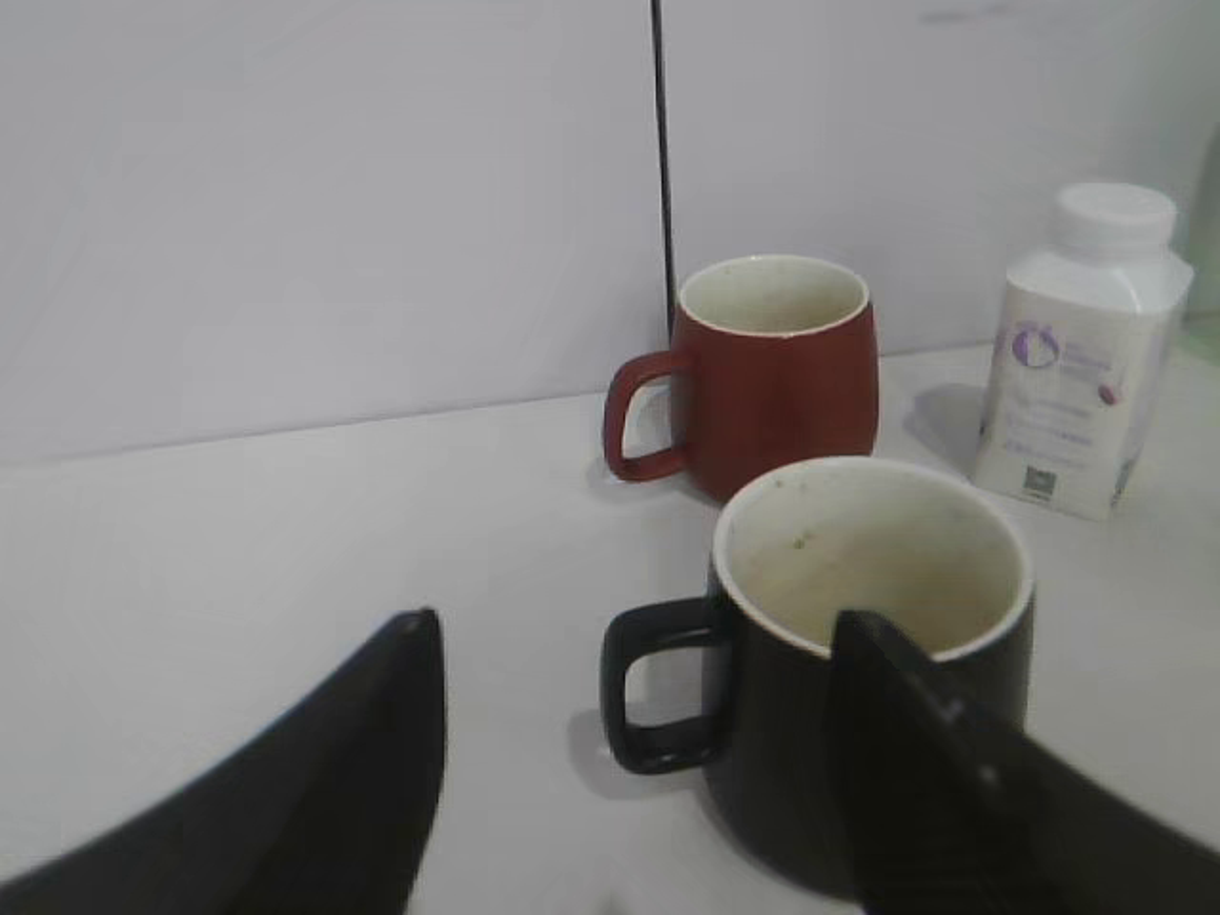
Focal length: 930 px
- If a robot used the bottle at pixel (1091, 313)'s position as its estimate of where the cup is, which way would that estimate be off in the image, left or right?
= right
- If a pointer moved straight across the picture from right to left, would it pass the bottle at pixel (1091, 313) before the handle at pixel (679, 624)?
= yes
